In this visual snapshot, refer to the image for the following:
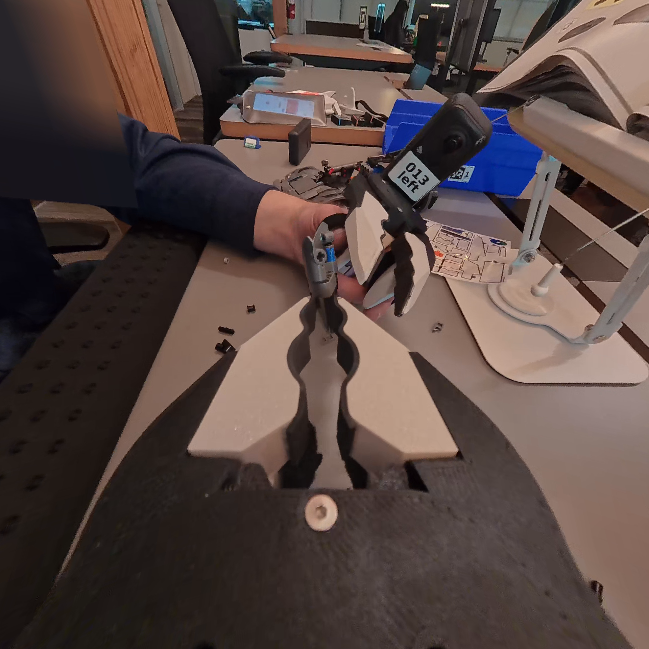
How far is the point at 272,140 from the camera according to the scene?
692mm

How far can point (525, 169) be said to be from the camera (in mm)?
508

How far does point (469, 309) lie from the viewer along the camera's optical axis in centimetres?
32.0

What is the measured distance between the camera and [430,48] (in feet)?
11.104

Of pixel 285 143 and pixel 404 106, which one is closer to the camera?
pixel 404 106

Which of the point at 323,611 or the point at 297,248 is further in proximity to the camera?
the point at 297,248

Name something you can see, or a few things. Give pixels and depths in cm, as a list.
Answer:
- black perforated board [70, 351]: 23.2 cm
- sticker sheet [467, 256]: 39.1 cm
- grey lego assembly [320, 263]: 13.3 cm

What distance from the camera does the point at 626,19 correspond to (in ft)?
0.622

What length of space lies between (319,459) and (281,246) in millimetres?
250

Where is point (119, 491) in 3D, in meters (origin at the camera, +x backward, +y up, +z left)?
(-0.056, -0.034, 0.042)

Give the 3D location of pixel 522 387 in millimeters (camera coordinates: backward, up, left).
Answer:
(-259, -60, -188)

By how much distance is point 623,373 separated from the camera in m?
0.271

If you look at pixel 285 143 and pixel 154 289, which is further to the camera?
pixel 285 143

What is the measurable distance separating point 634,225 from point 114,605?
2.491 m

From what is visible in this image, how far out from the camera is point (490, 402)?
0.246 meters

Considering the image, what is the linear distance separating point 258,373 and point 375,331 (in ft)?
0.154

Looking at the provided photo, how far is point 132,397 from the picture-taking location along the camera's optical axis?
8.90 inches

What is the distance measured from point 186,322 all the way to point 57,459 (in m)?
0.145
